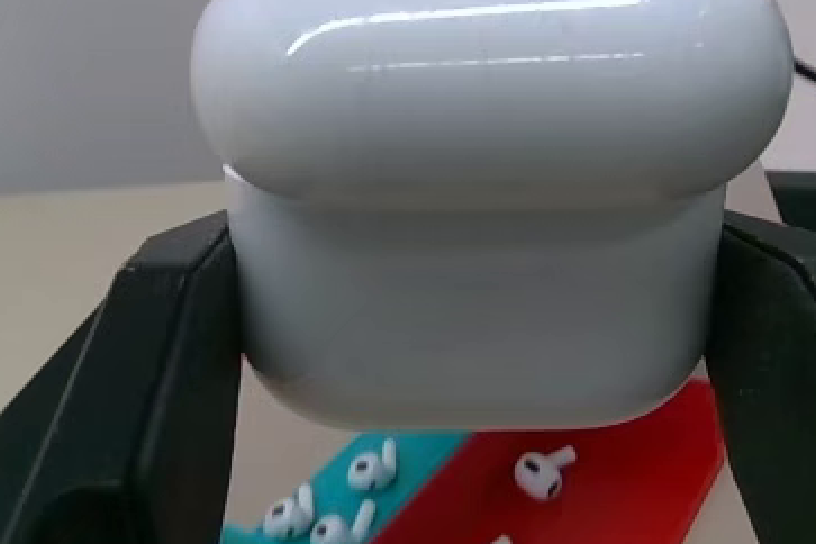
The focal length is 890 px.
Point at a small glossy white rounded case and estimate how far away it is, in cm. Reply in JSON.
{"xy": [479, 156], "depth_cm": 7.4}
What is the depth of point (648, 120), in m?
0.072
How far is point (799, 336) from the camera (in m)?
0.075
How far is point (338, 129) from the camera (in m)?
0.073
